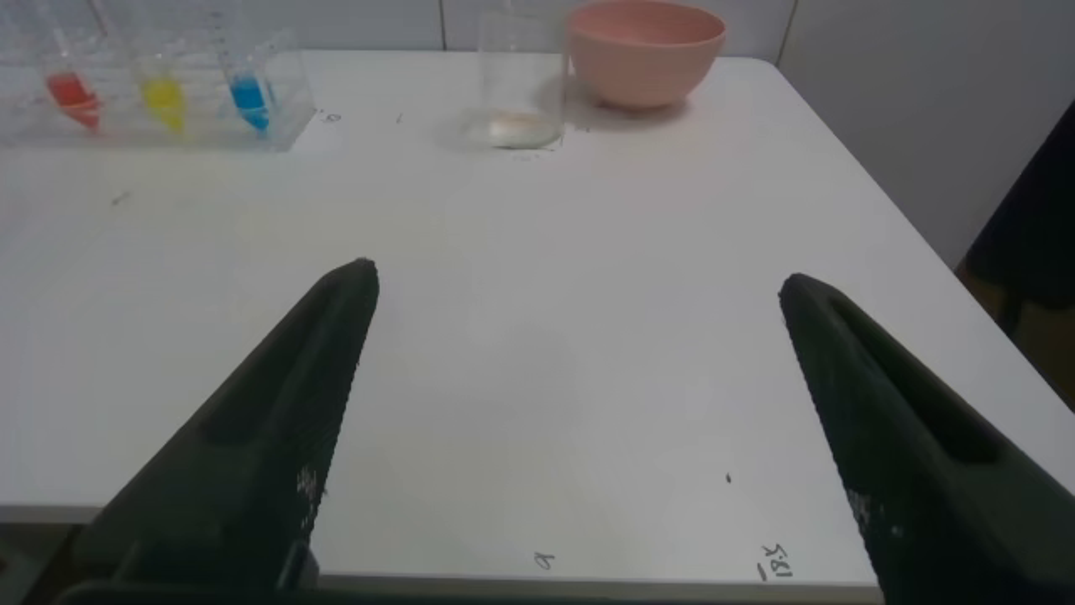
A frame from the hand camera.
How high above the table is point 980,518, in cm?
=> 15.4 cm
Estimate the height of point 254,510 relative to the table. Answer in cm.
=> 15.2 cm
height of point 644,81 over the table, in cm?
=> 4.2 cm
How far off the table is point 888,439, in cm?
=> 14.8 cm
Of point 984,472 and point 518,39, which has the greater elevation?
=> Point 984,472
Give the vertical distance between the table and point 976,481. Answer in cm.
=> 15.3 cm
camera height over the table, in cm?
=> 21.8 cm
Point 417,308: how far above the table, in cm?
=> 0.0 cm
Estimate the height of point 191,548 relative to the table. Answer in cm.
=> 15.6 cm
